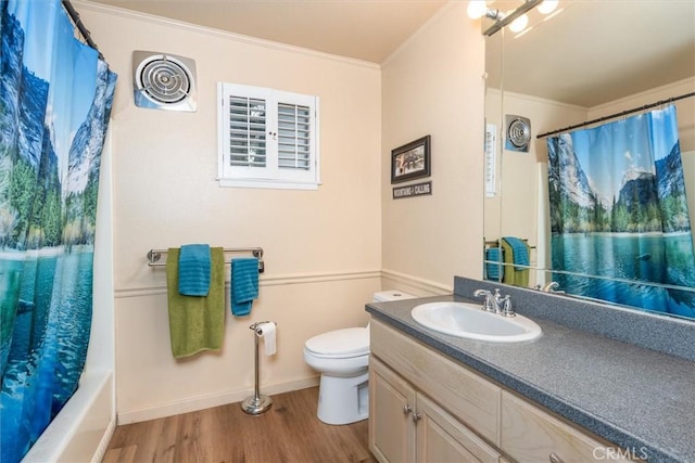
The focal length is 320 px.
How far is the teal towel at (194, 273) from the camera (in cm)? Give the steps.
Edge pixels: (195, 244), (195, 296)
True size ~ 31.5 cm
Size in the image = 296 - 244 = 52 px
Depth = focal length * true size / size in the image = 320 * 31.5 / 52 = 193.8 cm
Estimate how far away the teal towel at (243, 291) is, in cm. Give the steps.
Edge pixels: (244, 257), (244, 316)
True size ~ 37.8 cm
Size in the image = 316 - 257 = 59 px
Depth = focal length * true size / size in the image = 320 * 37.8 / 59 = 205.0 cm
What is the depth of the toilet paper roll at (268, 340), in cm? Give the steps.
Edge pixels: (265, 322), (274, 355)
True size ~ 21.6 cm
Size in the image = sqrt((274 - 265)**2 + (355 - 322)**2) = 34 px
Depth = focal length * true size / size in the image = 320 * 21.6 / 34 = 203.3 cm
